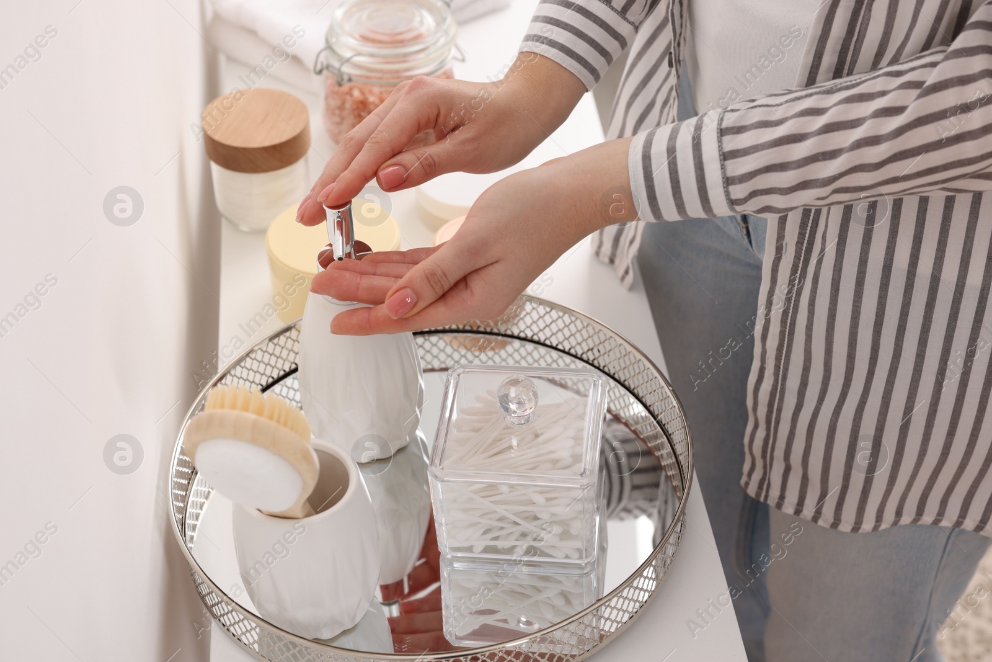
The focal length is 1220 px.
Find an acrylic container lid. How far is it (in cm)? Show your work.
Position in the image: (513, 417)
Edges: (438, 433), (604, 413)
Span in the image = √((604 - 438)² + (433 - 413)²) = 167 px
Real span ≈ 9.9 cm
Depth = focal length · real span / span in the image = 1220 · 9.9 / 167 = 72.3 cm
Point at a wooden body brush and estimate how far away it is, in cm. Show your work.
Position in the image: (254, 451)
Edges: (206, 404), (312, 509)
Span in the image = √((312 - 206)² + (509 - 404)²) = 149 px
Real span ≈ 7.1 cm
Depth = focal length · real span / span in the image = 1220 · 7.1 / 149 = 58.1 cm
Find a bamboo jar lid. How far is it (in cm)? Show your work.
Position in the image: (256, 130)
Edges: (203, 132), (309, 128)
Span in the image = √((309 - 203)² + (132 - 128)²) = 106 px
Real span ≈ 8.5 cm
Depth = focal length · real span / span in the image = 1220 · 8.5 / 106 = 97.8 cm
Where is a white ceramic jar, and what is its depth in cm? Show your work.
Position in the image: (314, 556)
Edges: (287, 630), (347, 455)
Span in the image = √((347 - 287)² + (630 - 455)²) = 185 px
Real span ≈ 9.8 cm
Depth = focal length · real span / span in the image = 1220 · 9.8 / 185 = 64.6 cm
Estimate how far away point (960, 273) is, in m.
0.743
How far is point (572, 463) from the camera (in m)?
0.690
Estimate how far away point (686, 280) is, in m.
1.059
